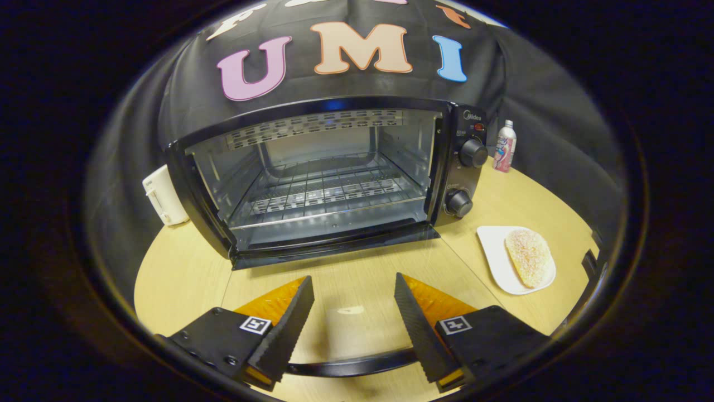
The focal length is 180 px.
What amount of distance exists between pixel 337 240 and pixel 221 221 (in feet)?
0.446

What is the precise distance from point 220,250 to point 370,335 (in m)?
0.194

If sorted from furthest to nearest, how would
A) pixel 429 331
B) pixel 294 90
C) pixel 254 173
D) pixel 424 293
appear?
1. pixel 294 90
2. pixel 254 173
3. pixel 424 293
4. pixel 429 331

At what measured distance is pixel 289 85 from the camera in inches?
16.58

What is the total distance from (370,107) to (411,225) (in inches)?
6.49

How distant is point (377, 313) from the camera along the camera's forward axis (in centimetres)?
15.9

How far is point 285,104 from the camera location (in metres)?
0.115

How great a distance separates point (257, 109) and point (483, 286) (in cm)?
74.7

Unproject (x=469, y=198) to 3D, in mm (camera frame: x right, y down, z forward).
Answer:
(138, -14, 202)

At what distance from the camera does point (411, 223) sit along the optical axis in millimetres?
227

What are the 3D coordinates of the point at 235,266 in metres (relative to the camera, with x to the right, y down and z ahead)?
(-0.152, 0.080, 0.174)

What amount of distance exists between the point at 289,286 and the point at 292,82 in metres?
0.628

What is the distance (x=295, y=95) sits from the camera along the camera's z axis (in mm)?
454

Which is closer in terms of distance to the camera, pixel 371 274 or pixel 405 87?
pixel 371 274

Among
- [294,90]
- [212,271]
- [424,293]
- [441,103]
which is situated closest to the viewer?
[424,293]

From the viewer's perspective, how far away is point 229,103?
395 millimetres

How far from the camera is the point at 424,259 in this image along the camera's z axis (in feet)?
0.709

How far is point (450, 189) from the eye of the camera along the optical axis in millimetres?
198

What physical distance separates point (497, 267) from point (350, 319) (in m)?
0.196

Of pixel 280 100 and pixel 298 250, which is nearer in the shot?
pixel 298 250

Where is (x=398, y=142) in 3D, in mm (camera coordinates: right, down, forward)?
(61, -123, 274)

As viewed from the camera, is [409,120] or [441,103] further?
[409,120]

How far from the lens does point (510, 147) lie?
1.225 ft
